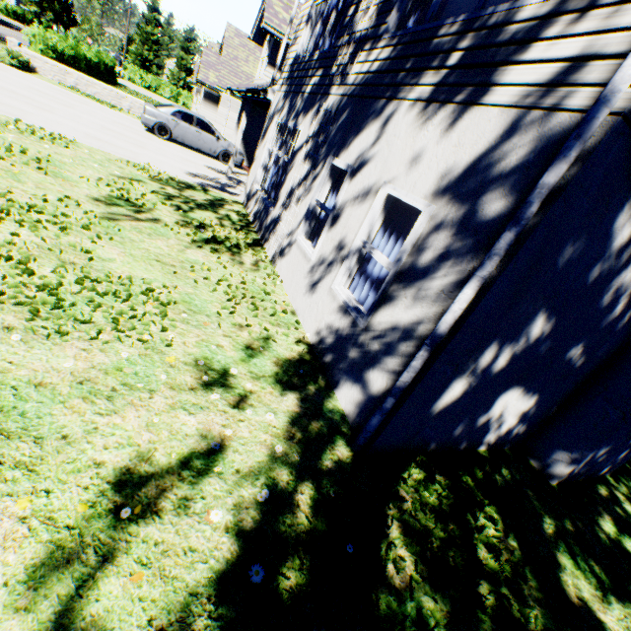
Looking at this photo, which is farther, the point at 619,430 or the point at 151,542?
the point at 619,430

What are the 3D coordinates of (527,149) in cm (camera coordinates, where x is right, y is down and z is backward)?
(170, -133, -253)

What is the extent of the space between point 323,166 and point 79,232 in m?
4.21

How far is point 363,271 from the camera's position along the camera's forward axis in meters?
4.70

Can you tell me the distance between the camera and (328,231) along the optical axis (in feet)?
17.0

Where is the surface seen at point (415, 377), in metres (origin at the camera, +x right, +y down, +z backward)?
(0.99, 0.61, -3.11)

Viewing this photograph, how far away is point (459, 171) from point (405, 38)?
2619 millimetres

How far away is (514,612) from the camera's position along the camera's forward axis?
271cm

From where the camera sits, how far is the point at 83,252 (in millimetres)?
4531

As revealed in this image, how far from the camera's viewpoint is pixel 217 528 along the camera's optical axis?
7.58ft

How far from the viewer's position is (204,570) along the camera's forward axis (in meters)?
2.08

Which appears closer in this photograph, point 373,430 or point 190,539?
point 190,539

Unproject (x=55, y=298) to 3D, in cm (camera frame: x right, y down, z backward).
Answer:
(-294, -20, -357)

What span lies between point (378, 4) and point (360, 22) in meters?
0.51

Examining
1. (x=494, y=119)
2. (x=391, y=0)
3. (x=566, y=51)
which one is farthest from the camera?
(x=391, y=0)

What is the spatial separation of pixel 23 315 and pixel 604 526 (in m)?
7.48

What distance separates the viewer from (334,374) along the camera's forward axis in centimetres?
432

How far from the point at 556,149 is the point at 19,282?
5319mm

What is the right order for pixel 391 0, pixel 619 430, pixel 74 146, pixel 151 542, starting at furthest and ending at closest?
pixel 74 146, pixel 391 0, pixel 619 430, pixel 151 542

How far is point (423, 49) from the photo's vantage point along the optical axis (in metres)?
3.90

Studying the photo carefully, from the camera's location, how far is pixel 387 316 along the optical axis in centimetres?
360

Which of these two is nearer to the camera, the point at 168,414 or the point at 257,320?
the point at 168,414

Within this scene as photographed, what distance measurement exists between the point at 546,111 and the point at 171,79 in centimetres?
7144
